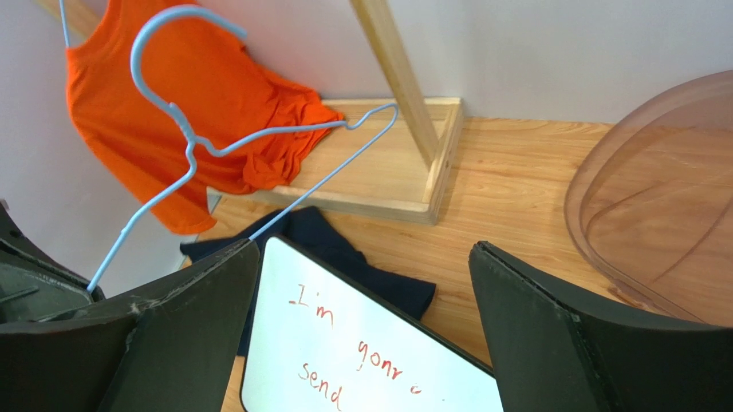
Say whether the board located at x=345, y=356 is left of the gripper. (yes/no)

yes

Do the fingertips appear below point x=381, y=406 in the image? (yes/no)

no

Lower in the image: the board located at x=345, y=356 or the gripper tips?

the board located at x=345, y=356

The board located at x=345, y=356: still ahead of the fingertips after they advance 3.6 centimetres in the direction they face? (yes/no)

yes

